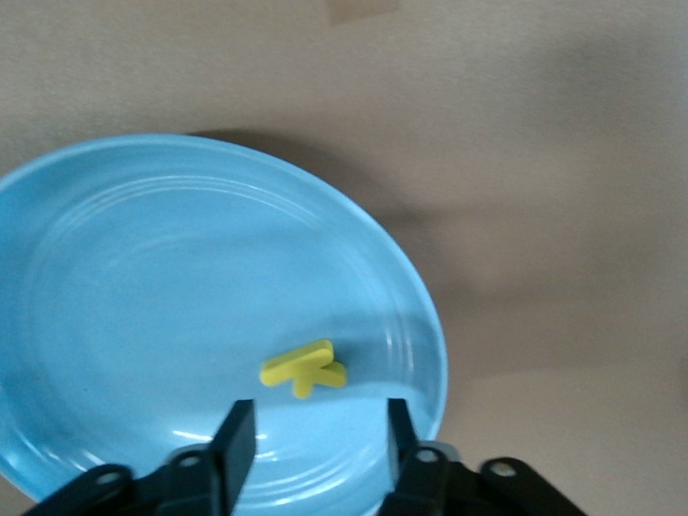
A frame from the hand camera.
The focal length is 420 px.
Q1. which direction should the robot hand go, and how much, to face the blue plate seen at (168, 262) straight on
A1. 0.061 m to the left, 0.062 m up

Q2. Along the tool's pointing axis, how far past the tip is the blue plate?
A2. 0.005 m

